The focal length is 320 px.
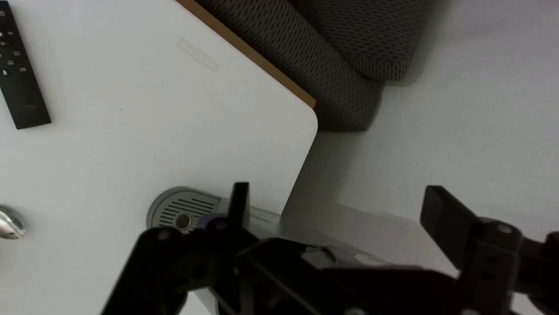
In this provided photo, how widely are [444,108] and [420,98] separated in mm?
80

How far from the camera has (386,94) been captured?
933mm

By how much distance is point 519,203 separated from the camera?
0.576m

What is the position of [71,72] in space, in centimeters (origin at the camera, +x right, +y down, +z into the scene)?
(-28.2, -11.8, 43.6)

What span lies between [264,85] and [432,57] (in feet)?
1.705

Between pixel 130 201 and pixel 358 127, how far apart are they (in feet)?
2.164

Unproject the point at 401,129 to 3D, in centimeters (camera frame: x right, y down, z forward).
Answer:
(32.0, -7.8, 84.3)

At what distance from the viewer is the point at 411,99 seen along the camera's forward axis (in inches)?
33.81

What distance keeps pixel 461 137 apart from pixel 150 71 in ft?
2.114

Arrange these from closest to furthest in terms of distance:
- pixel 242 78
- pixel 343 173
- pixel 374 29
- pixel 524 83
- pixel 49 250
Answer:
pixel 49 250, pixel 242 78, pixel 524 83, pixel 374 29, pixel 343 173

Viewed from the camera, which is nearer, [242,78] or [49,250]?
[49,250]

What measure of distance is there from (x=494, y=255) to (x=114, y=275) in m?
0.537

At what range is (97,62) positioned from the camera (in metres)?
0.453

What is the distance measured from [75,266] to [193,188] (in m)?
0.201

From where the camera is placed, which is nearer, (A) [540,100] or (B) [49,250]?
(B) [49,250]

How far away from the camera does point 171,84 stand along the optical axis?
51.6 cm

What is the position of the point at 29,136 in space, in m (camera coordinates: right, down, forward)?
(-0.324, -0.030, 0.415)

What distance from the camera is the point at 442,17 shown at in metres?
0.895

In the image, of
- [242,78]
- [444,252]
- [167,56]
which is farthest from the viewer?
[242,78]

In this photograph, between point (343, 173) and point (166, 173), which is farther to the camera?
point (343, 173)

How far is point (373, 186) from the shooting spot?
2.732ft

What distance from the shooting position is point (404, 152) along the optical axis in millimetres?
808

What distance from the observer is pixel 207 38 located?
1.789ft
